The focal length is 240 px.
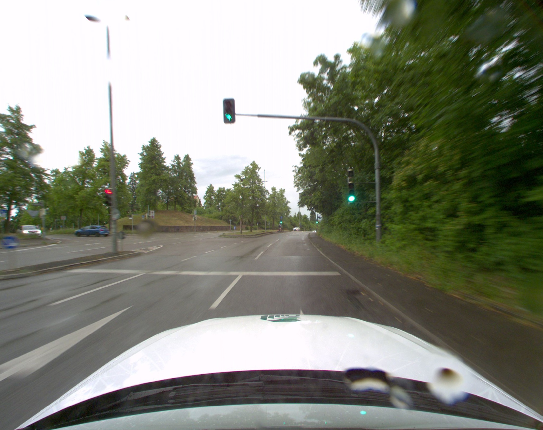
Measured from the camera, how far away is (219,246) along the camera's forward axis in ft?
58.2

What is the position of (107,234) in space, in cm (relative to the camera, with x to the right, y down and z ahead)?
(-2189, 261, 3237)

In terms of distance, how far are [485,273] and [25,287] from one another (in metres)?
10.6

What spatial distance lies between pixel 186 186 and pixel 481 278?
186ft

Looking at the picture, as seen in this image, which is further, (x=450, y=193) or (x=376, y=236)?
(x=376, y=236)

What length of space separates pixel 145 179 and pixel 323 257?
49777 millimetres

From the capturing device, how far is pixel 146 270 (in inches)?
324

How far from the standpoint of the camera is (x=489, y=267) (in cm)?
519

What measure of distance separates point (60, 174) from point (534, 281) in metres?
61.5

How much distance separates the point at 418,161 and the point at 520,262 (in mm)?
3639

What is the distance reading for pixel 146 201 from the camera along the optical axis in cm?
5687

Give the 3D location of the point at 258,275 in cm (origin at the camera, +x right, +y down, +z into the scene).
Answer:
(-39, 183, 724)

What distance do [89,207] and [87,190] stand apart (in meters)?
5.90

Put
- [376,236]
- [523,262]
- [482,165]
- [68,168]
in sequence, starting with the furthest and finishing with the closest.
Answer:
[68,168]
[376,236]
[482,165]
[523,262]

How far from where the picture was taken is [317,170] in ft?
46.0

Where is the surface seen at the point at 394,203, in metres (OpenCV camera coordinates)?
(4.33, -0.40, 8.31)

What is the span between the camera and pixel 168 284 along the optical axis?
20.0 feet

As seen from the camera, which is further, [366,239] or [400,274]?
[366,239]

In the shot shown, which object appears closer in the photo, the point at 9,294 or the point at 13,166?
the point at 9,294

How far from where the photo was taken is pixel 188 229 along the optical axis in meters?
45.5

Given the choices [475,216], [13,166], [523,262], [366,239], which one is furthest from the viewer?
[13,166]

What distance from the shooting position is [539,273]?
362cm

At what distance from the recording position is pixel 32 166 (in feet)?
86.6
